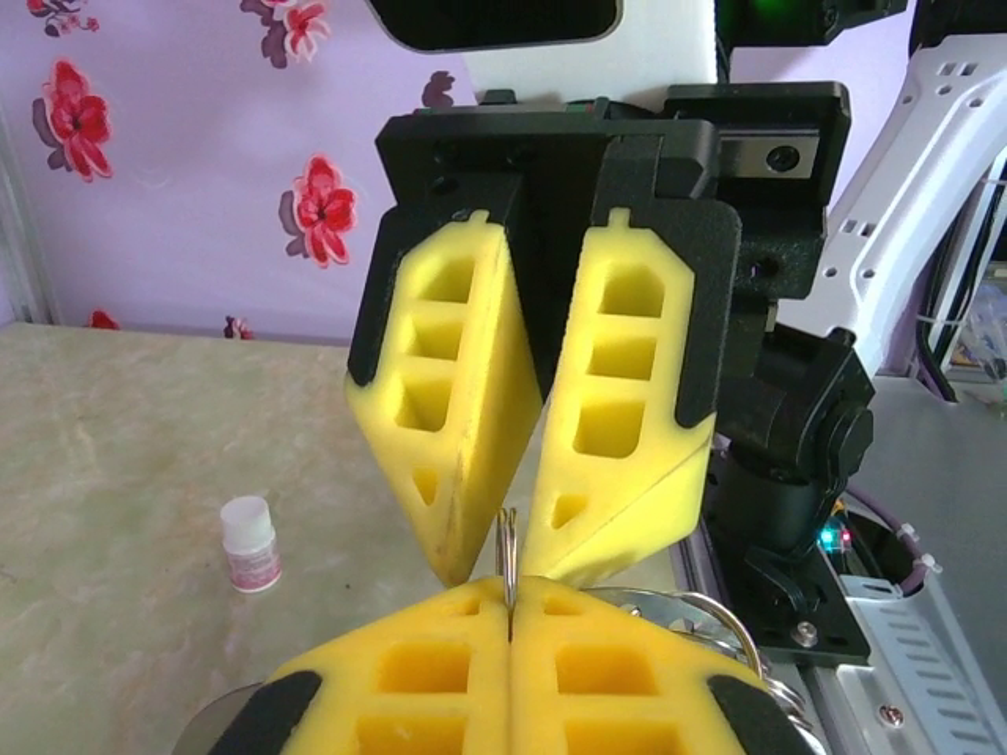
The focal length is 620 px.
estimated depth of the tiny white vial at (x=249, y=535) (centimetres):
34
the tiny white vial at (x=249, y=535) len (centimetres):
6
